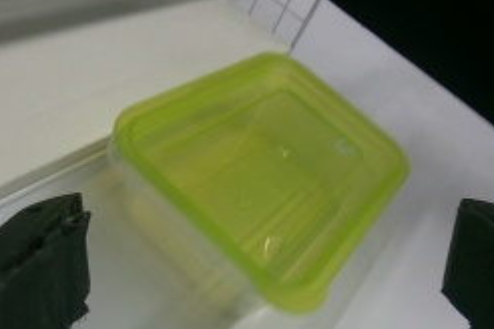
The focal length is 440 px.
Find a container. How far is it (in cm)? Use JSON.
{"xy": [258, 169], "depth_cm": 26.8}
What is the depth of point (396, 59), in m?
0.47
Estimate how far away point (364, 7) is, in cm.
53.4
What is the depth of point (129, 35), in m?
0.28
